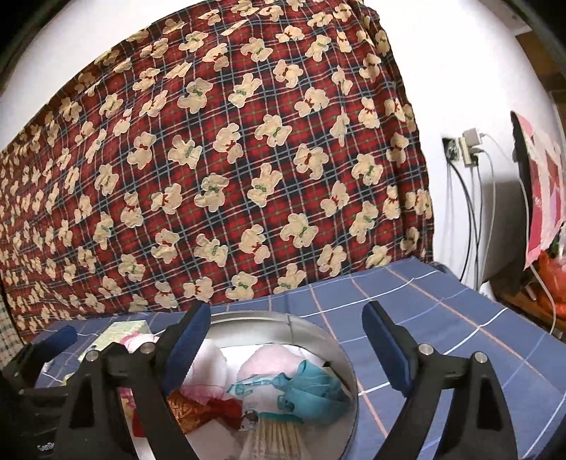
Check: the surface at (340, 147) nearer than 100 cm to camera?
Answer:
yes
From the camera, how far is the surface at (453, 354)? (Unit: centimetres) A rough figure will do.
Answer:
I'd estimate 18 cm.
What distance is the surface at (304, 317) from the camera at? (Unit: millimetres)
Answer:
356 mm or so.
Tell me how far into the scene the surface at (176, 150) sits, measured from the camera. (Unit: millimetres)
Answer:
Roughly 365 mm.
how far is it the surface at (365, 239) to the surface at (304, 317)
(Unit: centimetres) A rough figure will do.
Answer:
I'd say 23 cm.
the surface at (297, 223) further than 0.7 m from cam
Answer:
no
